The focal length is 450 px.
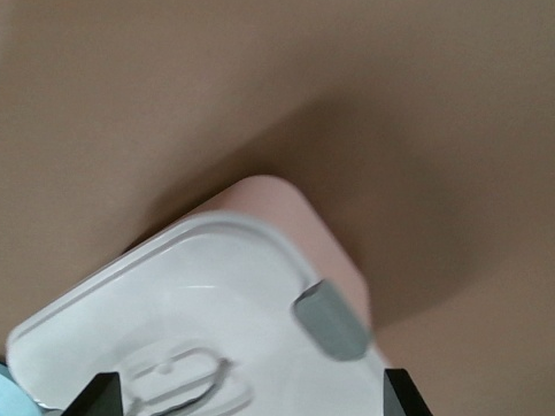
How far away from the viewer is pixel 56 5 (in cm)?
41.0

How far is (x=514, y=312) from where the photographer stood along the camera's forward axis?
0.458 meters

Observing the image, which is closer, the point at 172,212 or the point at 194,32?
the point at 194,32

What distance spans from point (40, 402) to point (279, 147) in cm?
34.3

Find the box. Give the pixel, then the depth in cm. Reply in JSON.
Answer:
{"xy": [210, 307], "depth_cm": 33.3}

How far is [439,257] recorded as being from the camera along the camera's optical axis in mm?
447

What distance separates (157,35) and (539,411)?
1.921 feet

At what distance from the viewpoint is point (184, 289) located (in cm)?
33.0

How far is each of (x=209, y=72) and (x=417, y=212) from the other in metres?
0.237

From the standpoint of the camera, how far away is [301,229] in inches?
14.82

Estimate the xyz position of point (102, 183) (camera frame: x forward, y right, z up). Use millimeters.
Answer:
(490, -192, 27)

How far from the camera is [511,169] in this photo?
1.290ft

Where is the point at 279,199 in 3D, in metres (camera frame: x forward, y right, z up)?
(0.389, 0.002, 0.007)

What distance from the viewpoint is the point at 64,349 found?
0.392m

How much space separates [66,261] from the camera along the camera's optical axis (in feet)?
1.829

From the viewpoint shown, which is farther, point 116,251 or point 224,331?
point 116,251

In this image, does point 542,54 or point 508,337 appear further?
point 508,337

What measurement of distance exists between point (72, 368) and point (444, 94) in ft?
1.343
